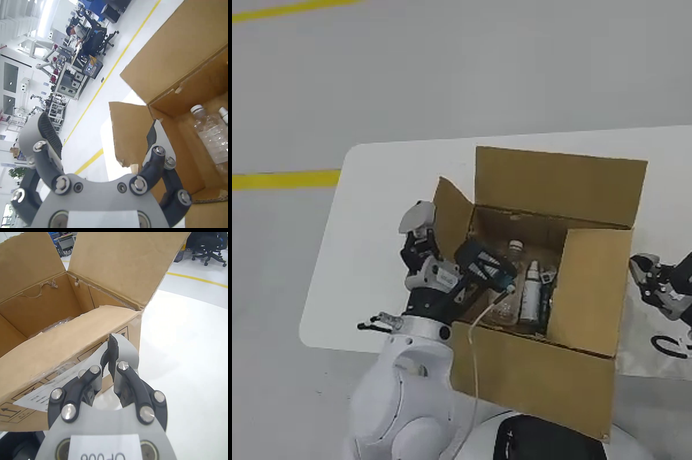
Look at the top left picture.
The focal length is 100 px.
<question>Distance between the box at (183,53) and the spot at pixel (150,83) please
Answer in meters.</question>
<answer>0.09 meters.</answer>
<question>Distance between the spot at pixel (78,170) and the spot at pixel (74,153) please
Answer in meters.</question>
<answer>0.59 meters.</answer>
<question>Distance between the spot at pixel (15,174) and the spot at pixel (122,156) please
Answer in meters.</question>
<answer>7.60 meters.</answer>
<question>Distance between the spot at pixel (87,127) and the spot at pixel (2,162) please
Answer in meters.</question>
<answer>5.46 meters.</answer>
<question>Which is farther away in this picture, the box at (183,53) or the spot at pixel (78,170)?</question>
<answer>The spot at pixel (78,170).</answer>
